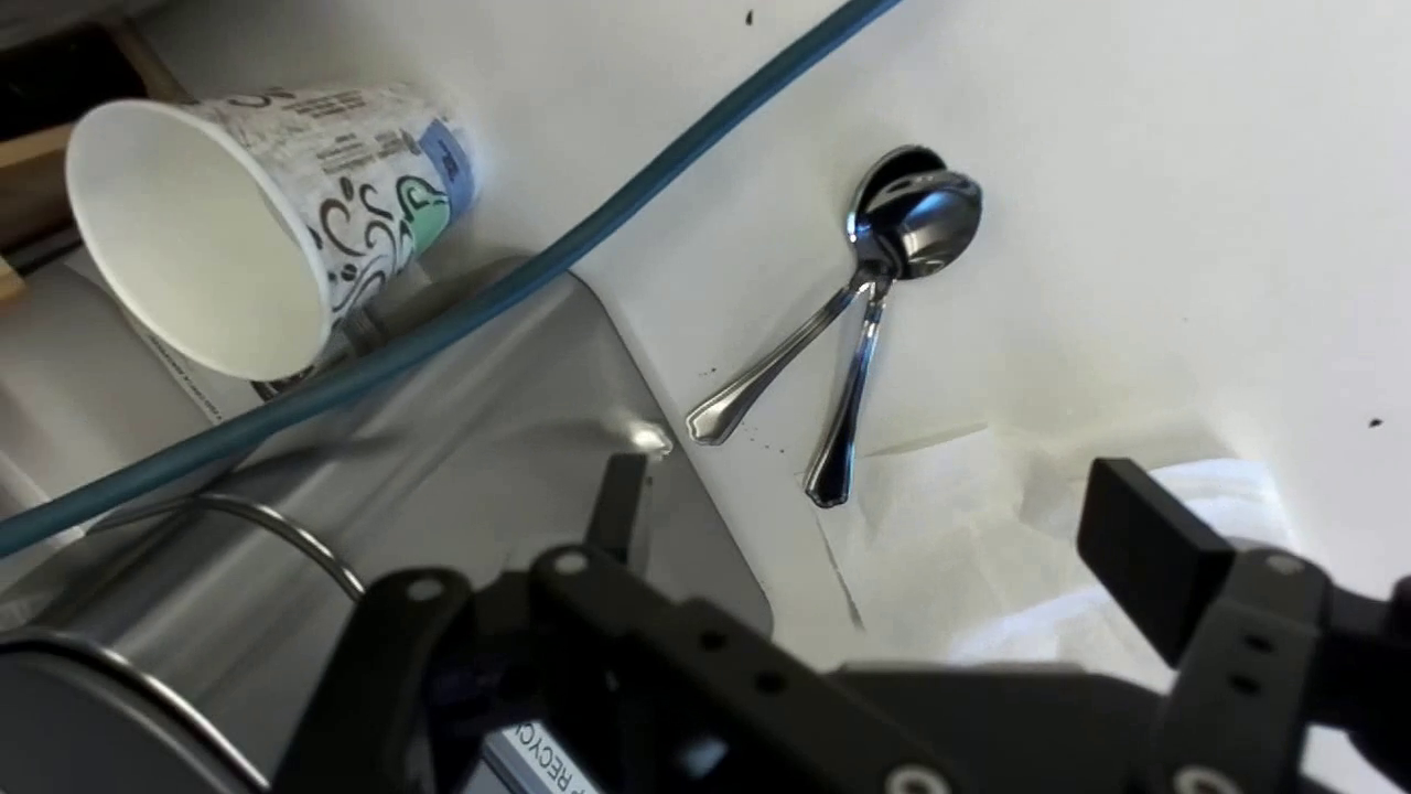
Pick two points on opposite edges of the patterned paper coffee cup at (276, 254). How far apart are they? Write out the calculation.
True size ≈ 8.7 cm
Edges: (265, 92), (285, 379)
Size in pixels = √((285 - 265)² + (379 - 92)²) = 288 px
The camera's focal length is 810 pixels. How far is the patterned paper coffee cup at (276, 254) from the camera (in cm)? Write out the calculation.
Distance from the camera = focal length × true size / size in pixels = 810 × 8.7 / 288 = 24.5 cm
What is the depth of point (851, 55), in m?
0.264
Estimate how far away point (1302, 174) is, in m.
0.244
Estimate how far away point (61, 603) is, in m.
0.182
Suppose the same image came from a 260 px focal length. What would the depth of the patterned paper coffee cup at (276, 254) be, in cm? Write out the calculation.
Distance from the camera = focal length × true size / size in pixels = 260 × 8.7 / 288 = 7.9 cm
